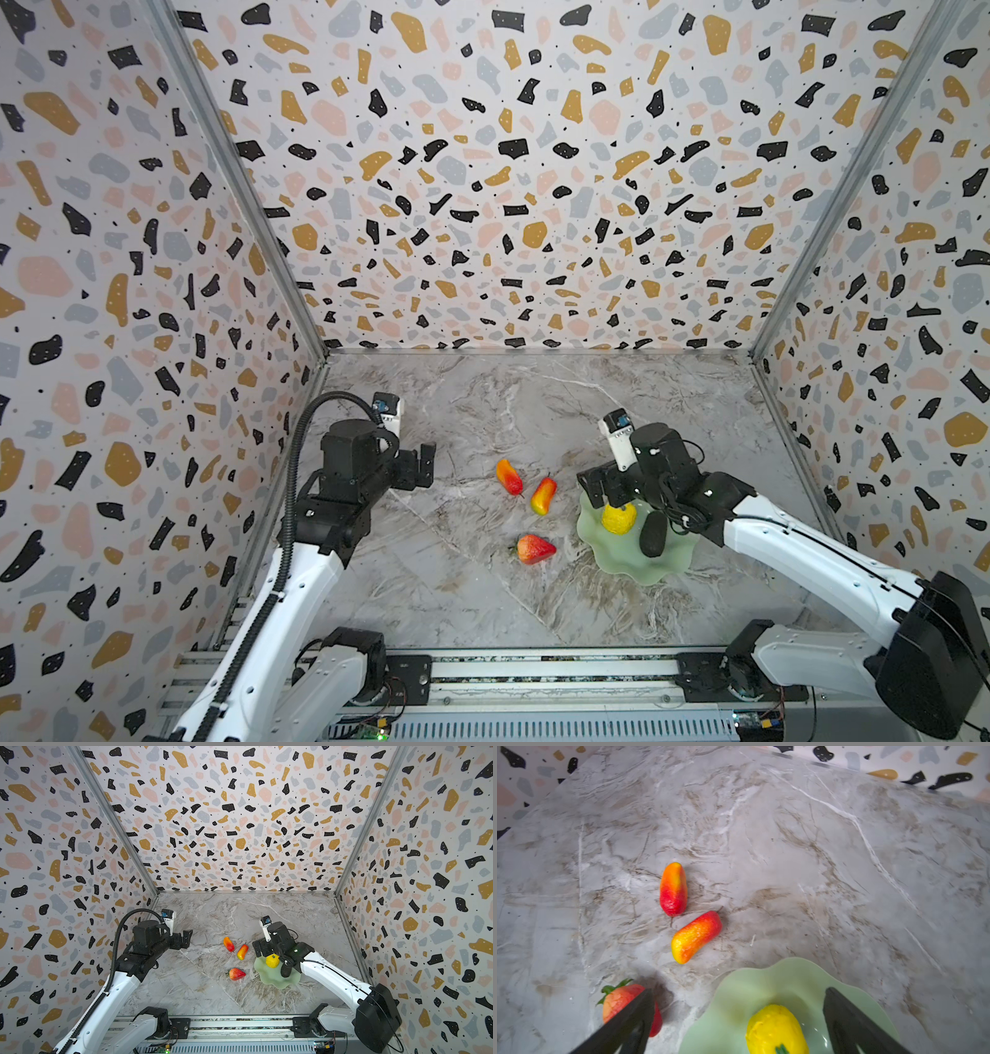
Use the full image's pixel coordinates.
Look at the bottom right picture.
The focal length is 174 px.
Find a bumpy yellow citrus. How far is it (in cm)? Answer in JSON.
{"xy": [775, 1028], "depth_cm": 16.7}
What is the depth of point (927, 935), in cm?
24.3
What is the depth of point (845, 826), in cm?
32.3
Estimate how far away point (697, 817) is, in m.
0.366
